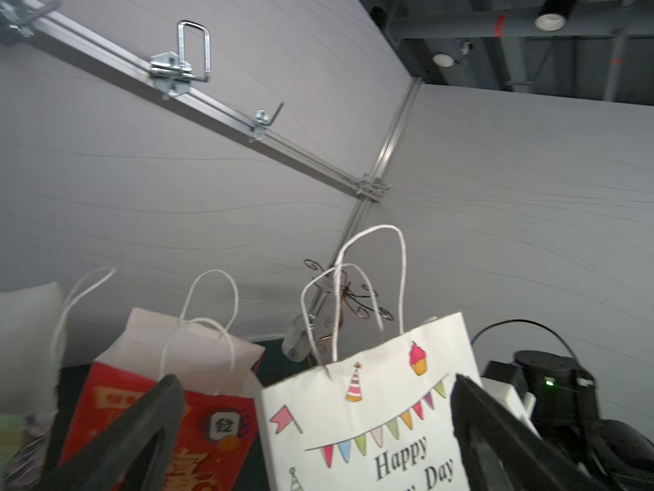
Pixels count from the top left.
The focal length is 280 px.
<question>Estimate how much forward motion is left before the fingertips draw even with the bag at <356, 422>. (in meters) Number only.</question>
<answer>0.046</answer>
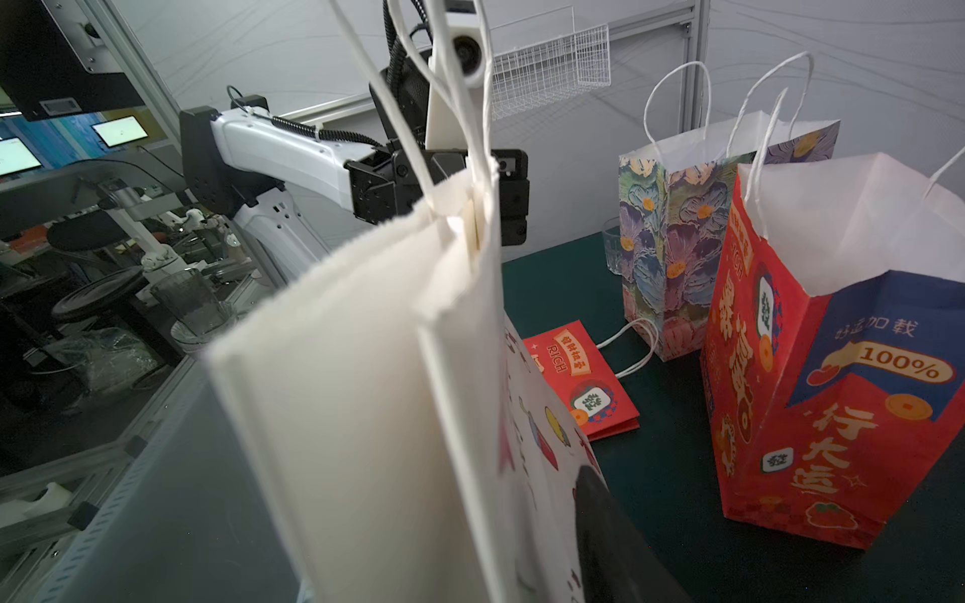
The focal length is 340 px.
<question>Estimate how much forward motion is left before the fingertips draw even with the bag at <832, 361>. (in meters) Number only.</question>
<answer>0.122</answer>
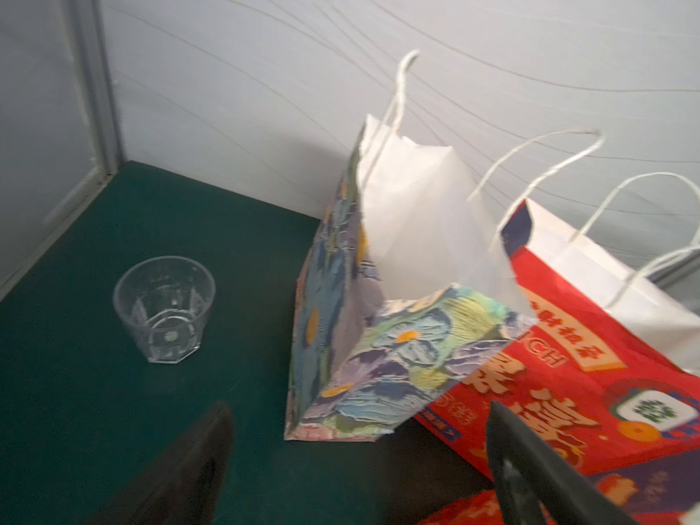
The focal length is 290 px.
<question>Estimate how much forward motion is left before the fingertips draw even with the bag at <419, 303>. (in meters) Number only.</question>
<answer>0.072</answer>
